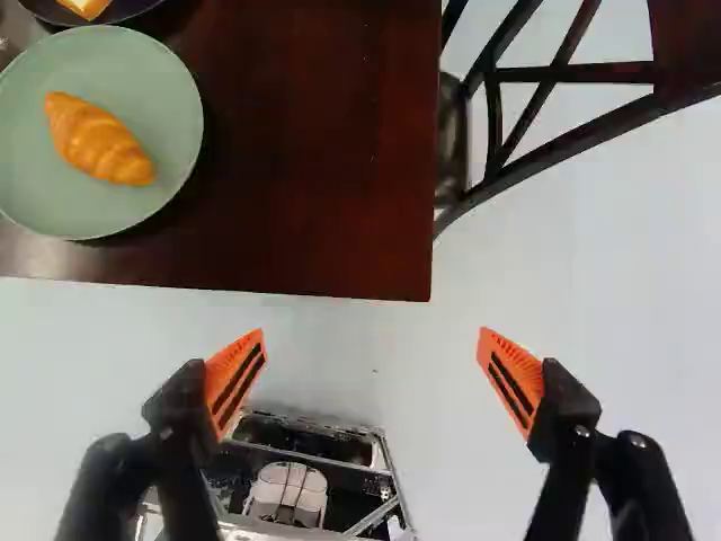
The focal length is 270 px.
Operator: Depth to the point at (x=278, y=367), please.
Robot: 0.965m or so.
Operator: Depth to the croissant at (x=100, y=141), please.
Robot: 0.264m or so.
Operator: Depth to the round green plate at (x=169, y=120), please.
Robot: 0.302m or so.
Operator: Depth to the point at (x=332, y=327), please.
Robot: 0.999m or so.
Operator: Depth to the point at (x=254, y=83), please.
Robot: 0.328m or so.
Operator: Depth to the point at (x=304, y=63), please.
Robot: 0.336m or so.
